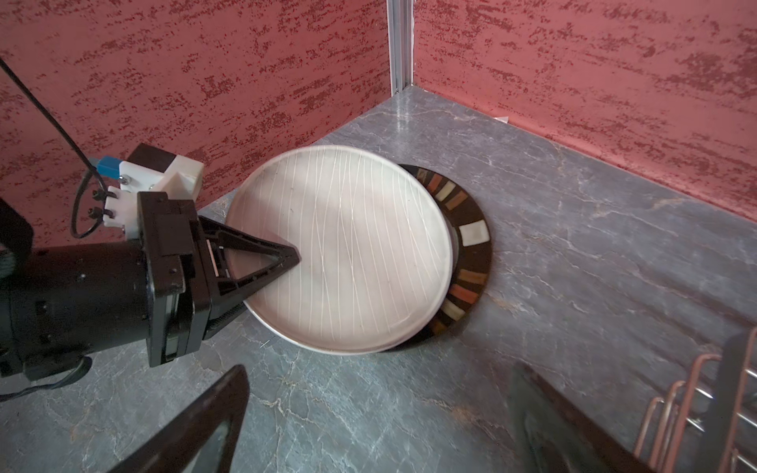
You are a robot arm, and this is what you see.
Which is the shorter reach from the fingertips, the striped plate located at column 471, row 241 or the off-white plate located at column 348, row 254? The off-white plate is closer.
